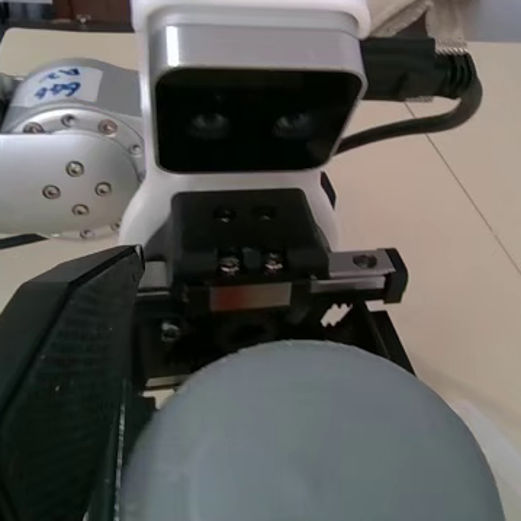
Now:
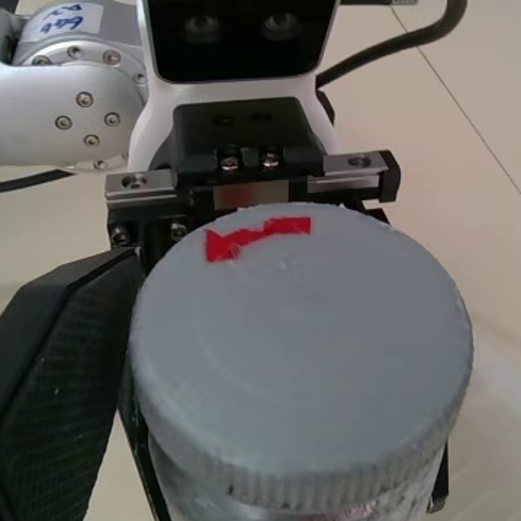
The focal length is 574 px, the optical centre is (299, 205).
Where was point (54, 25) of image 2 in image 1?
[49, 90]
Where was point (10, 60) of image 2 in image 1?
[0, 124]
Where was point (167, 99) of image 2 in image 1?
[166, 185]
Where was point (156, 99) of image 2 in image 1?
[153, 182]
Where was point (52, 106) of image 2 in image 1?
[41, 175]
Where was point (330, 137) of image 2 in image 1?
[333, 228]
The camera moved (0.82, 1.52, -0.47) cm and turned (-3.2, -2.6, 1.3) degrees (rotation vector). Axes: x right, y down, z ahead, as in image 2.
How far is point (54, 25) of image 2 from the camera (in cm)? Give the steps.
Match in image 1: (49, 90)
Lens distortion: small
With the camera's turn undone = (49, 90) rotated by (3.2, 2.6, -1.3) degrees = (74, 64)
Disparity in y = 64 − 25 = 39 px
Pixels from centre = 64 − 205 = -141 px
Depth = (focal length × move down − pixels from centre × move ahead) / disparity = (574 × 1.52 − (-141) × (-0.47)) / 39 = (872.48 − 66.27) / 39 = 806.21 / 39 = 20.7 cm
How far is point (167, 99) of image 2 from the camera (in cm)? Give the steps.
Match in image 1: (166, 185)
Lens distortion: small
With the camera's turn undone = (166, 185) rotated by (3.2, 2.6, -1.3) degrees = (192, 156)
Disparity in y = 156 − 99 = 57 px
Pixels from centre = 156 − 205 = -49 px
Depth = (focal length × move down − pixels from centre × move ahead) / disparity = (574 × 1.52 − (-49) × (-0.47)) / 57 = (872.48 − 23.03) / 57 = 849.45 / 57 = 14.9 cm
